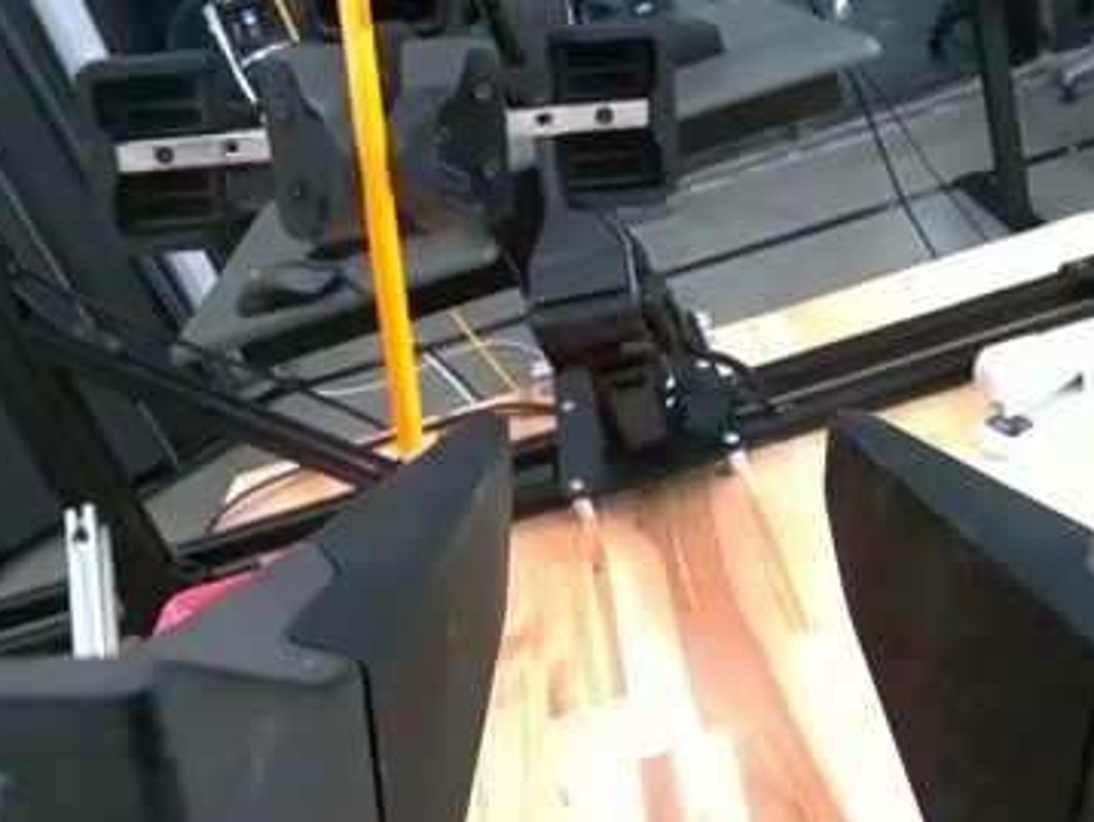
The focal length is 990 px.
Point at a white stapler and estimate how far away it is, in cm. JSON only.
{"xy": [1052, 374], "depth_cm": 59.9}
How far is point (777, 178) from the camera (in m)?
3.67
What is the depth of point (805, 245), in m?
3.08
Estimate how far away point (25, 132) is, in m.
3.01
